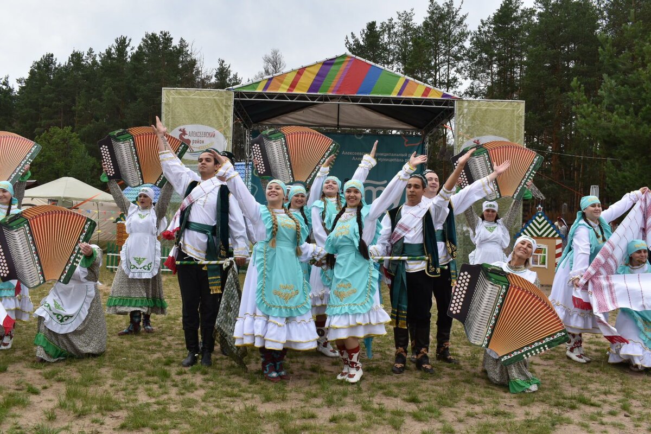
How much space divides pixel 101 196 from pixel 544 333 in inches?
714

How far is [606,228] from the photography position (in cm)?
575

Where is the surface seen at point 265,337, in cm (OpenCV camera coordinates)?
(-47, 94, 432)

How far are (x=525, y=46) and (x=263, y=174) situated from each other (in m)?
22.4

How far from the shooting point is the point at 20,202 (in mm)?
5922

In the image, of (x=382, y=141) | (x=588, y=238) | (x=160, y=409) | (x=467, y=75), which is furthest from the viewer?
(x=467, y=75)

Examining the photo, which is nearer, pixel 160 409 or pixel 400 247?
pixel 160 409

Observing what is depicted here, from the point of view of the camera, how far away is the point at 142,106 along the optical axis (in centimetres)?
2833

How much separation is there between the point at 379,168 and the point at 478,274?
10.9m

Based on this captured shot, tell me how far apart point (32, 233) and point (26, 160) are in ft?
4.50

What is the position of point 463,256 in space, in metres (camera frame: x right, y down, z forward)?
(2.99, 0.86, 12.02)

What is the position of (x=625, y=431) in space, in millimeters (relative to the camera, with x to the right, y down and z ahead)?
(1997, 1427, 3686)

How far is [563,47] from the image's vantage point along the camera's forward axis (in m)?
24.7

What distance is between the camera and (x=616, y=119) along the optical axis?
15664 mm

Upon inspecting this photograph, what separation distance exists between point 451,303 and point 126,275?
3.76 meters

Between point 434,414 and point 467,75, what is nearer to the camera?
point 434,414

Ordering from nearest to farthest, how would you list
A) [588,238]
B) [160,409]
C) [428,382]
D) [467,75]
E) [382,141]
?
[160,409], [428,382], [588,238], [382,141], [467,75]

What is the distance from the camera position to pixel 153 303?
21.1 feet

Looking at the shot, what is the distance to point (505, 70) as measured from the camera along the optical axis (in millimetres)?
25906

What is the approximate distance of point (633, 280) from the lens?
5.22 m

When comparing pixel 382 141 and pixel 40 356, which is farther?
pixel 382 141

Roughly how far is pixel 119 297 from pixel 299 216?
2669 millimetres

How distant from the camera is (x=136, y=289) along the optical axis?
20.6 ft
